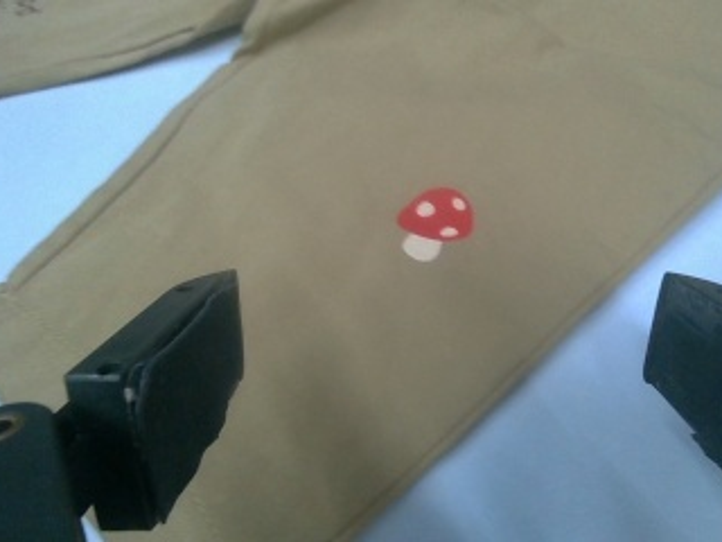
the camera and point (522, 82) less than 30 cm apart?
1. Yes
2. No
1
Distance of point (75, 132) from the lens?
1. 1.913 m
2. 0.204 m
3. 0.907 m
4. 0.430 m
2
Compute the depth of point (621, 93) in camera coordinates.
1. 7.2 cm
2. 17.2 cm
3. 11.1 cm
2
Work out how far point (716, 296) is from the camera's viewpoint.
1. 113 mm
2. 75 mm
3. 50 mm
2
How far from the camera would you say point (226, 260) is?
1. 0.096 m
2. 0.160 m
2
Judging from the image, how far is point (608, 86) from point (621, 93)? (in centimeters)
0.6 cm
